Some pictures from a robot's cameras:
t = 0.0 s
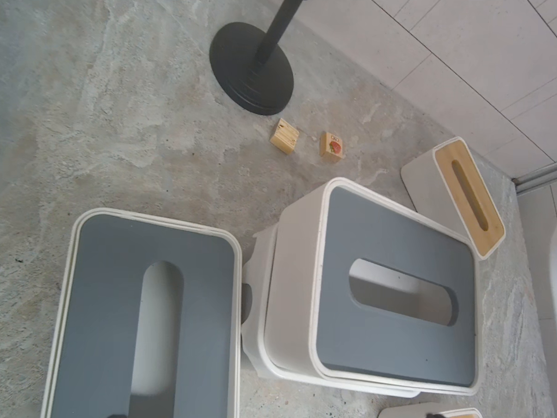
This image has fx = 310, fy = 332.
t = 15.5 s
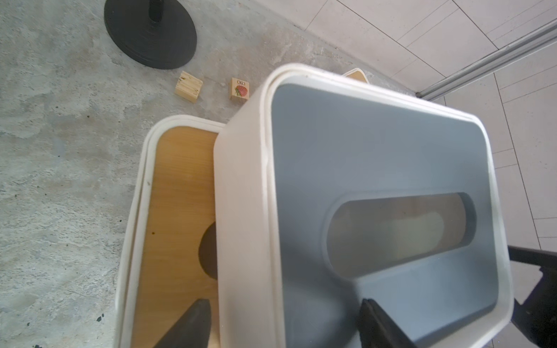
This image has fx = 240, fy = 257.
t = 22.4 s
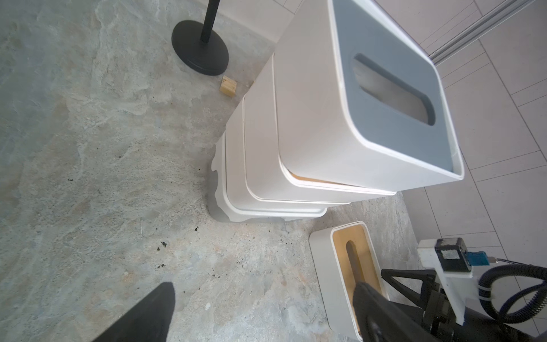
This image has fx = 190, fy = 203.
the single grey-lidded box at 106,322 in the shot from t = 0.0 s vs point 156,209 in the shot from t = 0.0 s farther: Point 156,209 in the shot from t = 0.0 s.
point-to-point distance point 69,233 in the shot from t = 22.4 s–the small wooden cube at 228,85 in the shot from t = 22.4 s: 32.5 centimeters.
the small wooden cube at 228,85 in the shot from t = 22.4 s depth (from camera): 38.6 centimeters.
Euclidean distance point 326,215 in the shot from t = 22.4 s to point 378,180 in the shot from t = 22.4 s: 29.5 centimeters.
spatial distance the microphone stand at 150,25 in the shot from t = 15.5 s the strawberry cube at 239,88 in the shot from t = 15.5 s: 13.6 centimeters.
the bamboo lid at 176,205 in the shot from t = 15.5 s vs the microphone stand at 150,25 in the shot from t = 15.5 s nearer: The bamboo lid.
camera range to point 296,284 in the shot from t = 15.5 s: 7.8 centimeters.
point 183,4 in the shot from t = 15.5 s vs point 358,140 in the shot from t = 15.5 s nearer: Point 358,140 in the shot from t = 15.5 s.
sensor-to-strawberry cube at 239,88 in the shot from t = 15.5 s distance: 37.0 centimeters.
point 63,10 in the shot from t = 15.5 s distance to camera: 28.5 centimeters.
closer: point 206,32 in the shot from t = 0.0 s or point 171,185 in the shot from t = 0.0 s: Point 171,185 in the shot from t = 0.0 s.
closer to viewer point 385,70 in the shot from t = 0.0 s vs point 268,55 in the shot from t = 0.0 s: Point 268,55 in the shot from t = 0.0 s.
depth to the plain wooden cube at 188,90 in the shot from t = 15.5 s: 32.8 centimeters.
